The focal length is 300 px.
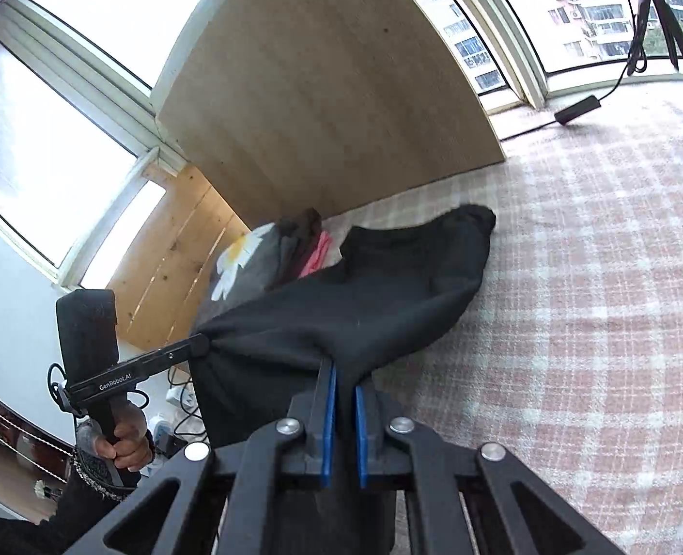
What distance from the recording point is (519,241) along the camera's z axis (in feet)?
0.80

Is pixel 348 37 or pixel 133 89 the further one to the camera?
pixel 133 89

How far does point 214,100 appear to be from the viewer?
1.299 ft

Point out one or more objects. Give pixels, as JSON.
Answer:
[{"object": "black garment", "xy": [368, 296]}]

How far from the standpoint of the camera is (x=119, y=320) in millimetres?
494

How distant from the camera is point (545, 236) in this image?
0.23 meters

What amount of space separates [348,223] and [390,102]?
0.21 meters

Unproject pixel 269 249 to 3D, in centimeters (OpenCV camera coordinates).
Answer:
(-10.0, -3.8, 40.3)

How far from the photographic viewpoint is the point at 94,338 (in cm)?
16.8

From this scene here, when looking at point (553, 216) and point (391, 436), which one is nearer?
point (391, 436)

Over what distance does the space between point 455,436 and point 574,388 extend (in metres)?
0.10

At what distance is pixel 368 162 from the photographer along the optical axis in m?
0.39

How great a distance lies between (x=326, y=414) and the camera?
80mm

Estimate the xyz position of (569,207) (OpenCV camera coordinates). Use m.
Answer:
(0.219, -0.070, 0.219)

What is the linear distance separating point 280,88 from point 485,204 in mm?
307

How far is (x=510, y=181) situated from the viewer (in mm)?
289

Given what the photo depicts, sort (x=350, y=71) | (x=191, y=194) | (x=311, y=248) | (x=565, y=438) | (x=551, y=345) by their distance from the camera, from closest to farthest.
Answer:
(x=565, y=438) → (x=551, y=345) → (x=350, y=71) → (x=311, y=248) → (x=191, y=194)

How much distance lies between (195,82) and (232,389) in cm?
48.0
